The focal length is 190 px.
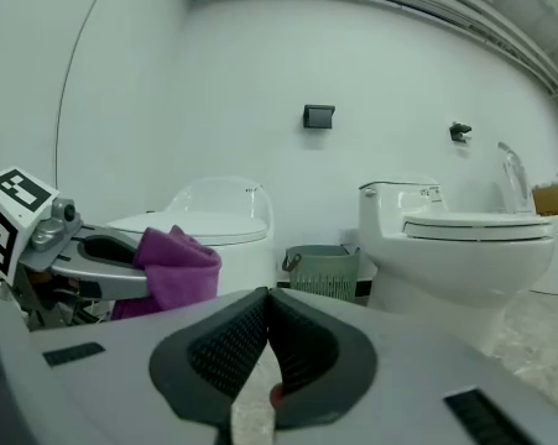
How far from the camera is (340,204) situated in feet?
3.512

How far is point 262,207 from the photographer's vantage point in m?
0.704

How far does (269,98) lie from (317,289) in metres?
1.151

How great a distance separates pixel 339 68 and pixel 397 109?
506 mm

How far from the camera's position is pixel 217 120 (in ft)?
3.486

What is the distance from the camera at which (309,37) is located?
1031 mm

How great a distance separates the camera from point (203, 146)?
1070 millimetres

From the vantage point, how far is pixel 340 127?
1.055 m

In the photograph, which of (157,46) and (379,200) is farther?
(157,46)

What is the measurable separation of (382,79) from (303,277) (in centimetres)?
144.0

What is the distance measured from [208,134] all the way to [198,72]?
56.6 centimetres

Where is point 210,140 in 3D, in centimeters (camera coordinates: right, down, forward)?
(-43.5, -52.0, 106.8)

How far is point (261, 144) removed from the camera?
1065 mm

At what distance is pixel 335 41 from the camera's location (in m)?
1.030

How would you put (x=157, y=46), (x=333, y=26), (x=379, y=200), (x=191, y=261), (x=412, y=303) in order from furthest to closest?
(x=333, y=26), (x=157, y=46), (x=379, y=200), (x=412, y=303), (x=191, y=261)

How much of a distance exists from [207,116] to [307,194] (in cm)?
83.9

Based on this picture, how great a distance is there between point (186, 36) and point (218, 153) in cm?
126.1

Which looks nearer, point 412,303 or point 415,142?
point 412,303

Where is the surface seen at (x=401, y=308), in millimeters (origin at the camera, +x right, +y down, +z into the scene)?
(452, 328, 617)

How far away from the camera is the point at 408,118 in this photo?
1047 mm

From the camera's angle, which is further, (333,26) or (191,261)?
(333,26)

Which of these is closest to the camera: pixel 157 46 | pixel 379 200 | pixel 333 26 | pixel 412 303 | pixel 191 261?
pixel 191 261

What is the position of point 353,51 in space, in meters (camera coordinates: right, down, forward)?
(0.603, -1.281, 1.032)
